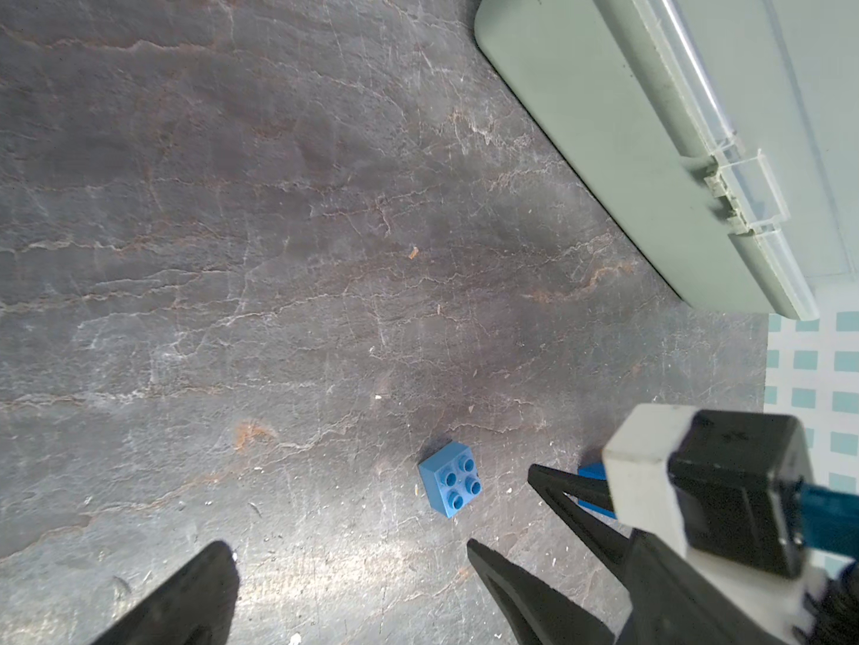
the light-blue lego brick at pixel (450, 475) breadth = 37 millimeters
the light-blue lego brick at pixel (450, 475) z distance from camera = 251 millimeters
